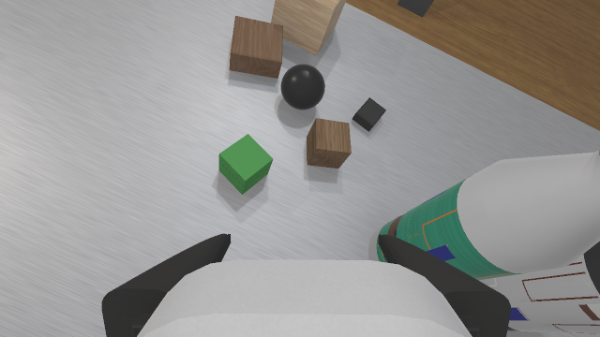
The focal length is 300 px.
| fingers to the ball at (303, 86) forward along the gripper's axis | 14.2 cm |
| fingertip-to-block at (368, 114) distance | 19.4 cm |
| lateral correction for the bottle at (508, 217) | right |
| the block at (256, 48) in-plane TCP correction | 4.7 cm to the left, then 11.5 cm up |
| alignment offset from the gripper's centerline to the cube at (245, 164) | 4.6 cm to the left, then 1.8 cm up |
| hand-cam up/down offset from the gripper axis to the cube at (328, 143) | 3.0 cm up |
